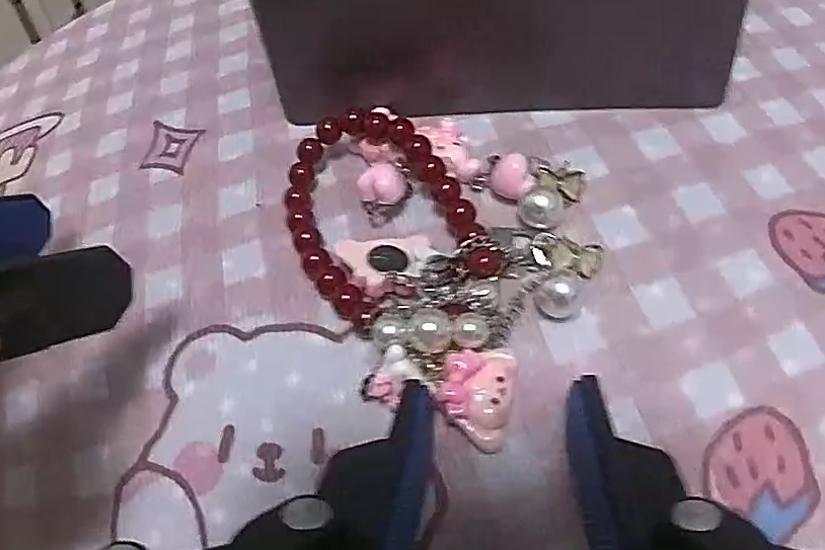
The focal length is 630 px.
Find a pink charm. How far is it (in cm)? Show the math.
Location: (474, 392)
Edge pixels: (464, 434), (483, 353)
Size in the image = sqrt((483 - 464)**2 + (434 - 353)**2) = 83 px
Physical size ~ 1.8 cm
Distance = focal length * physical size / size in the image = 630 * 1.8 / 83 = 13.7 cm
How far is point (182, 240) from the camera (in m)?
0.162
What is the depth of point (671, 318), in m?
0.144
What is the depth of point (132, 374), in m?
0.136
